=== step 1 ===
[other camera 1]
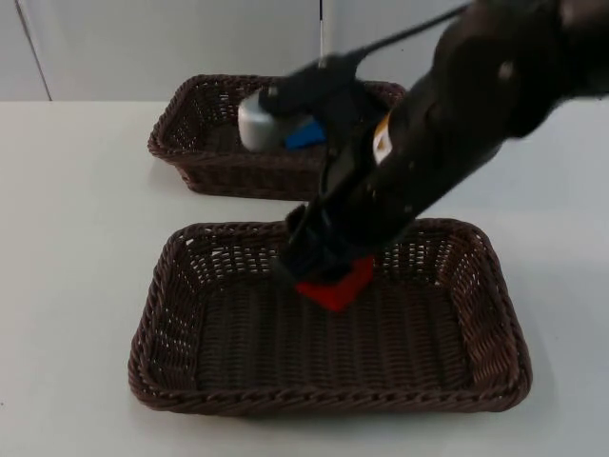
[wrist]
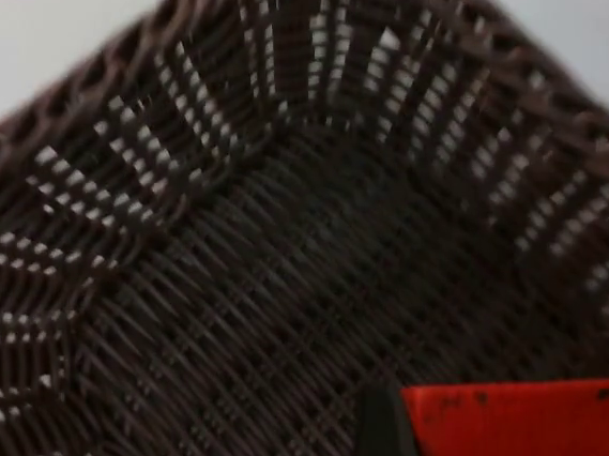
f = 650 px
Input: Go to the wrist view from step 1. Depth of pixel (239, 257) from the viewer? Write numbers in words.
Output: twenty-one centimetres
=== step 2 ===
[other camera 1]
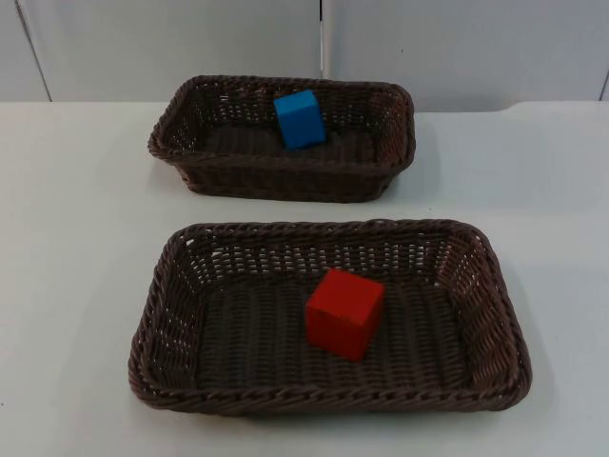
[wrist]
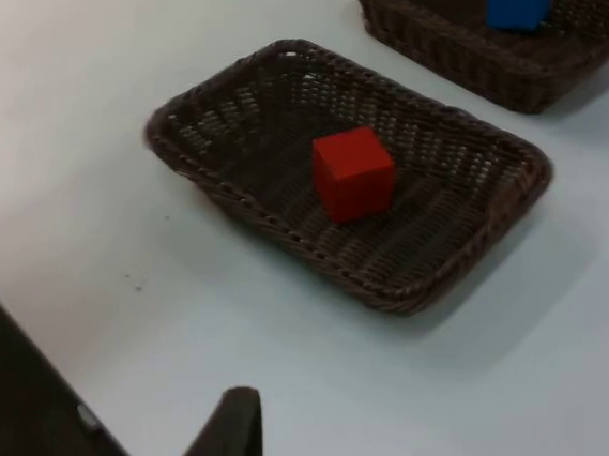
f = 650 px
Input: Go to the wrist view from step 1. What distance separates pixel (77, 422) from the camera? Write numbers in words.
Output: nineteen centimetres
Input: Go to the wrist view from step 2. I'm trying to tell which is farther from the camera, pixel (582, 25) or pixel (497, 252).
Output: pixel (582, 25)
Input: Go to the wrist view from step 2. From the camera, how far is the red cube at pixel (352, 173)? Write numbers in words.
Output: forty-nine centimetres
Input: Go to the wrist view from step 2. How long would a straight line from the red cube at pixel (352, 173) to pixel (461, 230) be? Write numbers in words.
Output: ten centimetres
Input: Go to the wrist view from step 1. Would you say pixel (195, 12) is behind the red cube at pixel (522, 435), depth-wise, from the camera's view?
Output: yes
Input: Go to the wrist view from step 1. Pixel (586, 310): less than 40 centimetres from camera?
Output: yes
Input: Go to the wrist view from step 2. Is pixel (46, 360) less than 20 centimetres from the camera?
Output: no
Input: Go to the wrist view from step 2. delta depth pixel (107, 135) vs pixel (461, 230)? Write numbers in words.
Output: twelve centimetres
